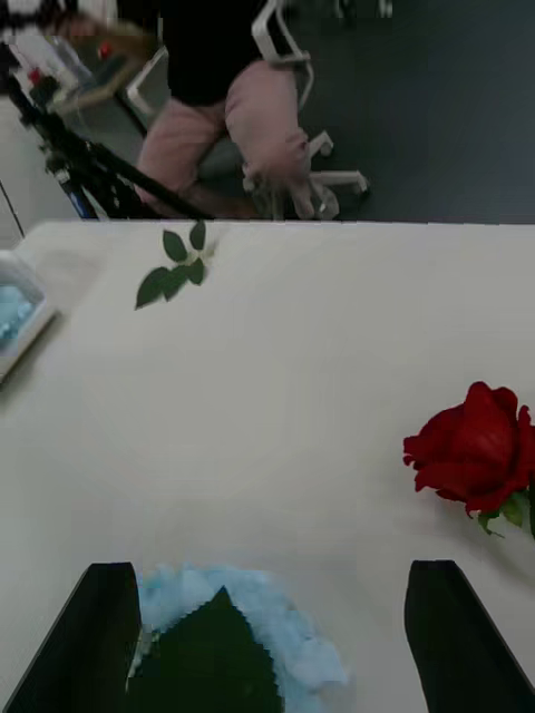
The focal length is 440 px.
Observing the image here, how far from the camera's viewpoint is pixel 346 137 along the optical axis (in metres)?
2.002

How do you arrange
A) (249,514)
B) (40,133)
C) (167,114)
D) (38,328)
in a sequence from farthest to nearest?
(167,114)
(40,133)
(38,328)
(249,514)

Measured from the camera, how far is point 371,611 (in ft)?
0.946

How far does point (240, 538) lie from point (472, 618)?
30.0 centimetres

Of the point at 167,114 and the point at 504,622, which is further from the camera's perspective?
the point at 167,114

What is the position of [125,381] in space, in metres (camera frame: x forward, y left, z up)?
(0.555, 0.173, -0.030)

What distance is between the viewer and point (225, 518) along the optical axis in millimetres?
380

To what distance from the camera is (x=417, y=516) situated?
305 mm

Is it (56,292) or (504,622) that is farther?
(56,292)

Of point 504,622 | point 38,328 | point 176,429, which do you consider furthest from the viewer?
point 38,328

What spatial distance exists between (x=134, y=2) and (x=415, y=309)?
1390mm

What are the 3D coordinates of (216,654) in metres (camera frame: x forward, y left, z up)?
(0.244, 0.025, -0.167)

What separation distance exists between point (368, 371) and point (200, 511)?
0.197m

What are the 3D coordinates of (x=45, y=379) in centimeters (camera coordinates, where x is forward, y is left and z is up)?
(65.9, 32.7, -3.2)

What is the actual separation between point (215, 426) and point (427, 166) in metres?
1.595

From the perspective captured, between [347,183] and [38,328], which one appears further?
[347,183]

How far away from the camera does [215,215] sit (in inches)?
66.00

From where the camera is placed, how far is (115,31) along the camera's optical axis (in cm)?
126.5

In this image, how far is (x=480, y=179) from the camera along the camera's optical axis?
1.491 metres

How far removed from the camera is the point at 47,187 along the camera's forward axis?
236.3 centimetres

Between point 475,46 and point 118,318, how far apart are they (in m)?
2.147

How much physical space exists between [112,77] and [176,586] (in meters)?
1.917

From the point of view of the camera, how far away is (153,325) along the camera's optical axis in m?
0.590
